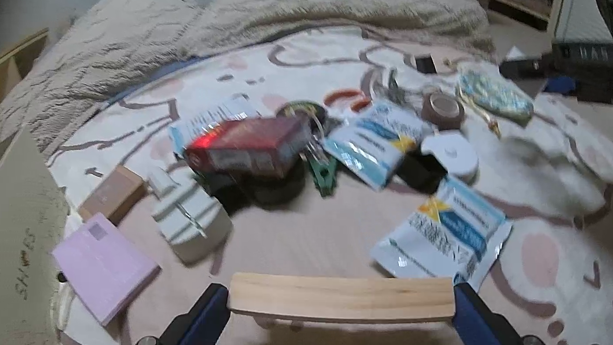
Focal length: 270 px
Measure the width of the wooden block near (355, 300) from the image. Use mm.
I'd estimate 18 millimetres.
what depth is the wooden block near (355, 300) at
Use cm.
Estimated at 10.7 centimetres.
